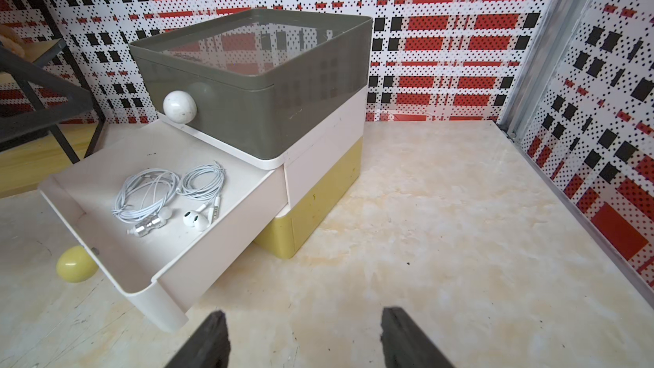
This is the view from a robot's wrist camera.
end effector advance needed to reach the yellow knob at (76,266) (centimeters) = 10.5
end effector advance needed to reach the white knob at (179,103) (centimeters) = 18.6
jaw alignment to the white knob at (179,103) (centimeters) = left 11.7; up 3.7
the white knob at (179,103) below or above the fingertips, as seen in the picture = above
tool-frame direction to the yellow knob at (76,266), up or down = down
